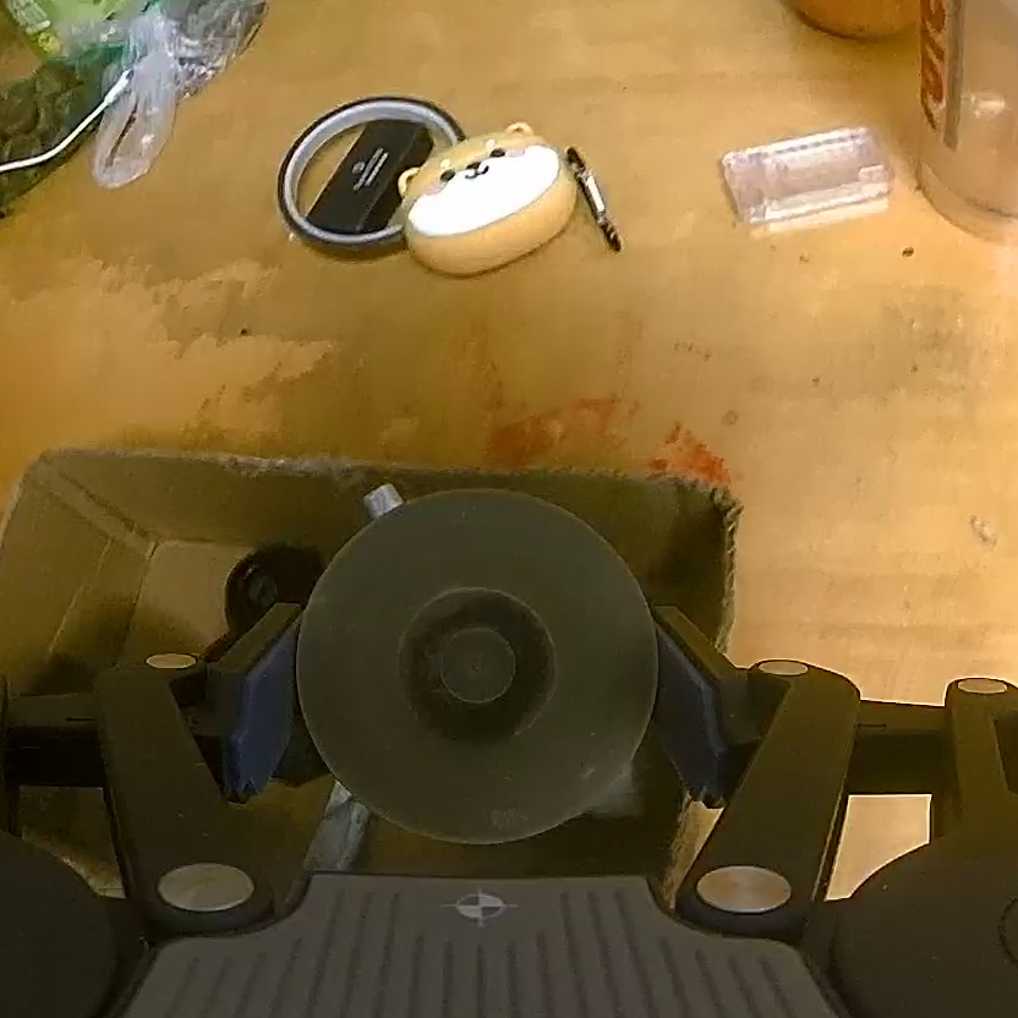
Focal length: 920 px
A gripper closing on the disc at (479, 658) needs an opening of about 5 cm.
